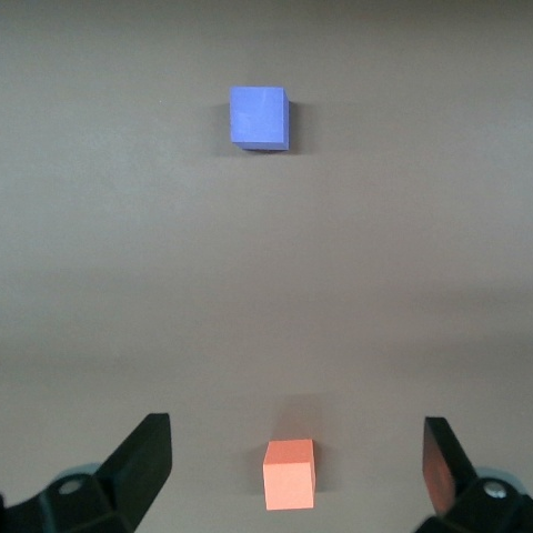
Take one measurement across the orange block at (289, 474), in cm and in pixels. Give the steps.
Actual span ≈ 6.5 cm
Opposite edges: (263, 476), (314, 473)
Apparent span = √((314 − 263)² + (476 − 473)²) = 51 px
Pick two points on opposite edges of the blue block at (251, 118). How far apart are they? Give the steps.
Actual span ≈ 6.3 cm
Opposite edges: (231, 118), (288, 118)
Apparent span = 288 − 231 = 57 px
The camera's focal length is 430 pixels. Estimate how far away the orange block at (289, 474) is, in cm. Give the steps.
Depth = focal length × actual span / apparent span = 430 × 6.5 / 51 = 54.8 cm
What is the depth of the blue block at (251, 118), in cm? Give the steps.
Depth = focal length × actual span / apparent span = 430 × 6.3 / 57 = 47.5 cm
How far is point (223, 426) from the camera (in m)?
0.590
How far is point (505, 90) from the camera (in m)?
0.530
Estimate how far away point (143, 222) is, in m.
0.550
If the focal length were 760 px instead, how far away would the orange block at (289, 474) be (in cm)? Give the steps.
Depth = focal length × actual span / apparent span = 760 × 6.5 / 51 = 96.9 cm
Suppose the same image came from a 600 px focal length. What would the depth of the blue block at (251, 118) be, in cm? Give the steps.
Depth = focal length × actual span / apparent span = 600 × 6.3 / 57 = 66.3 cm
